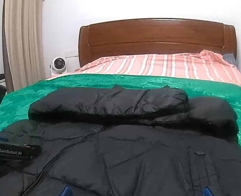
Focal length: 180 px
How long would a straight line from the spot at pixel x=27, y=83 to the pink striped sheet at x=161, y=65 be (feet)? Answer: Approximately 5.6 ft.
is the pink striped sheet at x=161, y=65 more distant from the lens than the thick roll at x=133, y=108 Answer: Yes.
Please report the distance between the lens and the spot at pixel x=124, y=63. [feet] Answer: Roughly 5.1 ft from the viewpoint.
